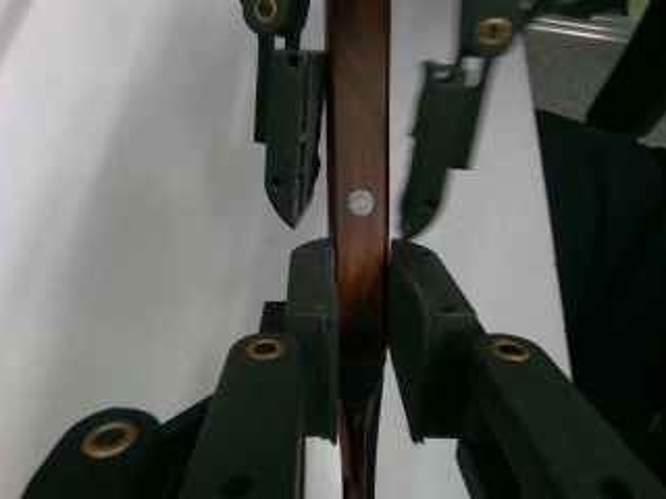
Compute the depth of the handle near (359,156) in camera coordinates.
0.086 meters.
Can you measure the handle near (359,156) to the spot at pixel (313,221)?
0.085 meters.
farther from camera: the spot at pixel (313,221) or the spot at pixel (221,450)?
The spot at pixel (313,221).
